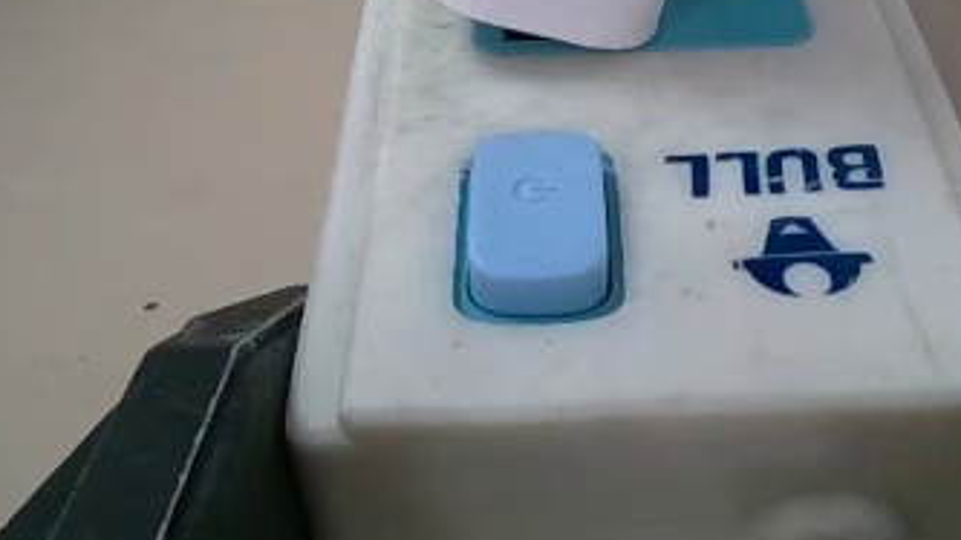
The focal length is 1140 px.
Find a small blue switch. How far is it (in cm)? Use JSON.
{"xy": [538, 220], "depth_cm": 8.6}
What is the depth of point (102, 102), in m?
0.17
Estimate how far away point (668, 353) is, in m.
0.08
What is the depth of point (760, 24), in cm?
10.9
